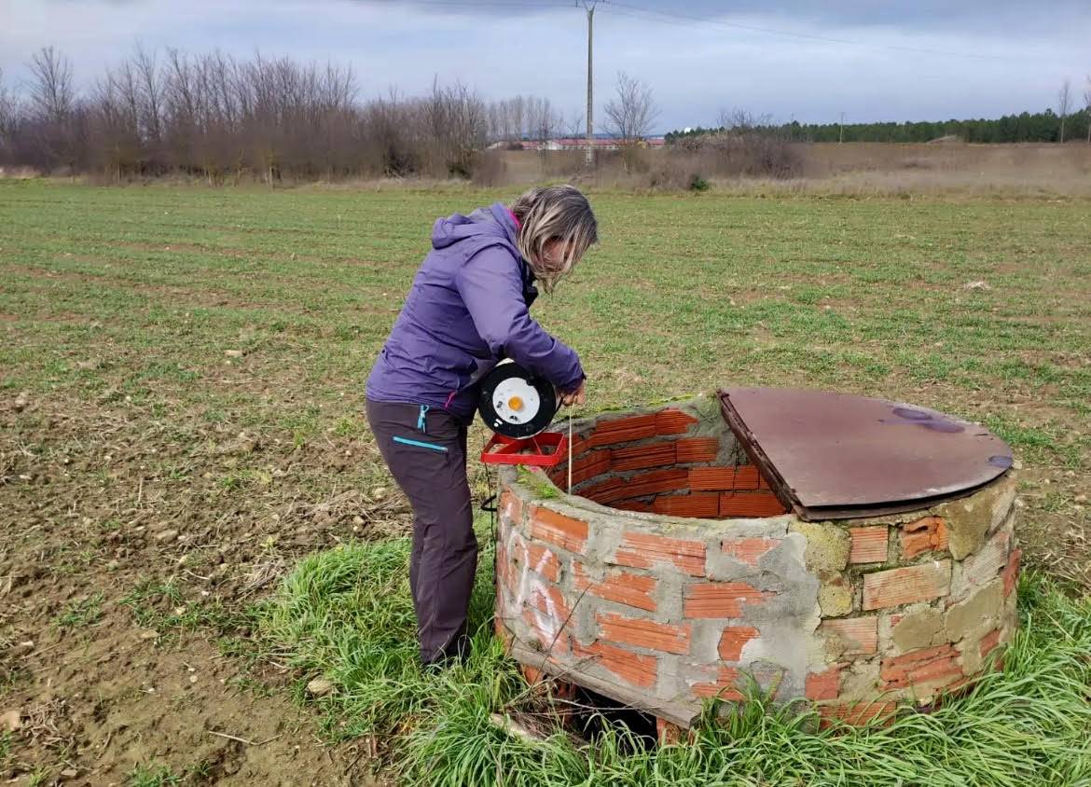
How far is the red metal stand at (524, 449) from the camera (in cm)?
321.3
